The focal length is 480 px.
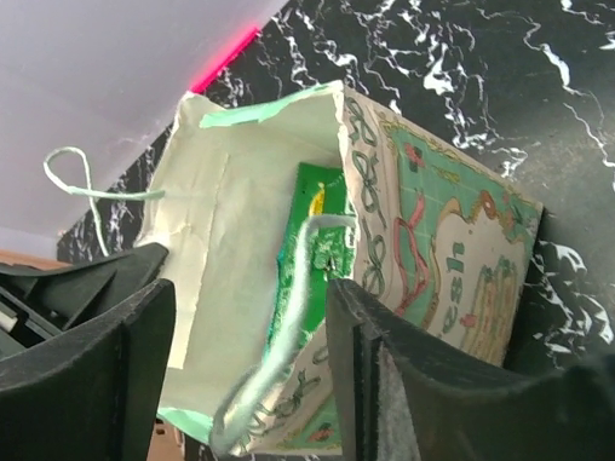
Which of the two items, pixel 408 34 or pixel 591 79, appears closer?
pixel 591 79

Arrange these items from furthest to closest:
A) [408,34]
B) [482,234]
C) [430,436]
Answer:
[408,34]
[482,234]
[430,436]

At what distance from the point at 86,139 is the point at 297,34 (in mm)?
448

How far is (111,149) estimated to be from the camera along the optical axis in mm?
882

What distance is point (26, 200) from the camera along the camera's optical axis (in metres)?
0.943

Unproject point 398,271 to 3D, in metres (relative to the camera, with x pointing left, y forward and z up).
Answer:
(-0.040, 0.213, -0.018)

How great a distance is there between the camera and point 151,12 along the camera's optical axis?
26.74 inches

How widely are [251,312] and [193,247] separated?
2.69 inches

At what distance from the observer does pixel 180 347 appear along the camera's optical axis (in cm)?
30.5

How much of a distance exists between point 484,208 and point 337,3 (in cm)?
43.5

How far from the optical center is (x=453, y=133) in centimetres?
46.2

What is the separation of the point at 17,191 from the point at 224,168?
2.624 feet

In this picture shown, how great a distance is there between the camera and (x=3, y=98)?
736 mm

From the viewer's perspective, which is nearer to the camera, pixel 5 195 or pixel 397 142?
pixel 397 142

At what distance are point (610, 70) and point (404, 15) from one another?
0.754ft

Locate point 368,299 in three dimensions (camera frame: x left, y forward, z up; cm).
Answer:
(-1.5, 12.0, -1.7)

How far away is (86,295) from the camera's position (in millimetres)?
294

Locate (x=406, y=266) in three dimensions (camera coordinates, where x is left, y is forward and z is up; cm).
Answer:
(-4.4, 21.8, -1.6)

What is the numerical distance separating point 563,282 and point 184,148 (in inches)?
11.64

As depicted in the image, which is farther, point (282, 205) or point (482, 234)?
point (282, 205)

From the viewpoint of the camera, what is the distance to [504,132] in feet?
1.411

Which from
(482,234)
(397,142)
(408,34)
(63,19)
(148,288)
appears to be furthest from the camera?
(63,19)

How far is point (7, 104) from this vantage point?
747 mm
